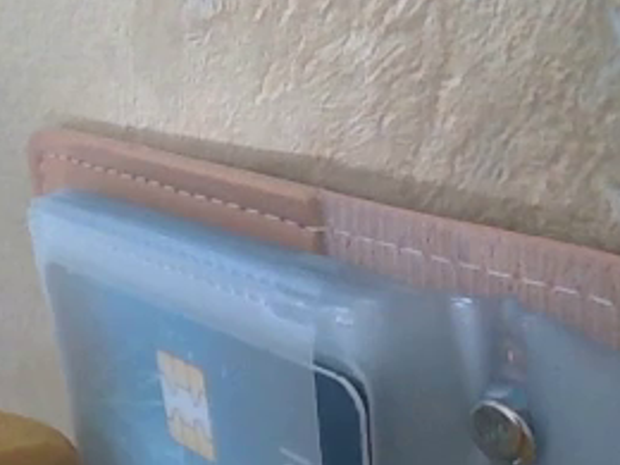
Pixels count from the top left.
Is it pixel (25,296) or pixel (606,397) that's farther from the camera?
pixel (25,296)
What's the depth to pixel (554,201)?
approx. 7.1 cm
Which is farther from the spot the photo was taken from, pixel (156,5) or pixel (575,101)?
pixel (156,5)
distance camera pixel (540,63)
approx. 6.9 cm
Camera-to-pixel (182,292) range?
approx. 9.8 cm
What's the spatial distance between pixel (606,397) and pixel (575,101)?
approx. 2.2 cm
